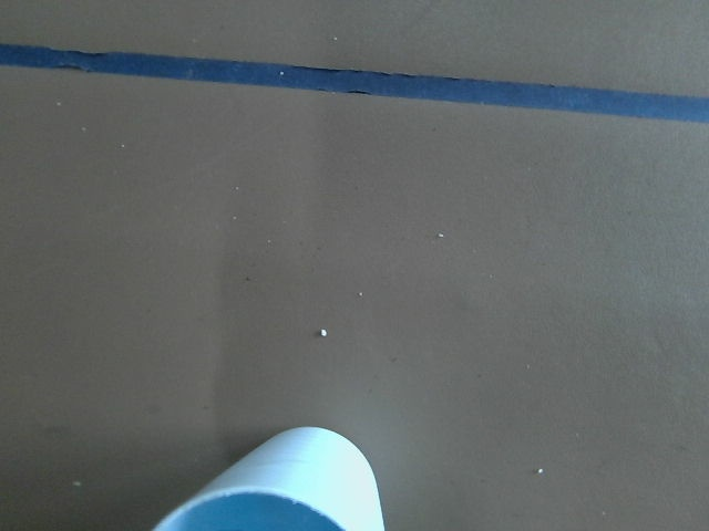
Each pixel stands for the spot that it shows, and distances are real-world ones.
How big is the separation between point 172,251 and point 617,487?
0.700ft

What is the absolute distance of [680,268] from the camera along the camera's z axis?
0.679ft

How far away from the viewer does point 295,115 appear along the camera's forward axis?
0.220 metres

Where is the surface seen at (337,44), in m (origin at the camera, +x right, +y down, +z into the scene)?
(-0.008, -0.094, 0.218)

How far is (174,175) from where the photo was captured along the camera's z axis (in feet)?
0.741

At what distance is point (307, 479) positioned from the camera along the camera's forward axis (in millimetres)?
155

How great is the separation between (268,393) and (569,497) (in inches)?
5.26

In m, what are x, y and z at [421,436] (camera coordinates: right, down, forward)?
(0.028, 0.073, 0.217)

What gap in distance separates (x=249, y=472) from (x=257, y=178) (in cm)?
12.1

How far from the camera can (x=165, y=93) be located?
0.226 metres

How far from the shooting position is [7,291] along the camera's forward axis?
0.768ft

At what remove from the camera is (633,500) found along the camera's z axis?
0.210 m

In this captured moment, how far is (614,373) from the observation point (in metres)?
0.210

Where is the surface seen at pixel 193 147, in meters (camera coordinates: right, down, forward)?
(-0.071, -0.051, 0.225)

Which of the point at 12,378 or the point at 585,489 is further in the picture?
the point at 12,378

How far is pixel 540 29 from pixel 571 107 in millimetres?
35

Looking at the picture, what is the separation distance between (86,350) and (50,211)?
6.5cm

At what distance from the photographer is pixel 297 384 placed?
0.222m

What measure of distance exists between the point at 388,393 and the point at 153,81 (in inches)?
6.73
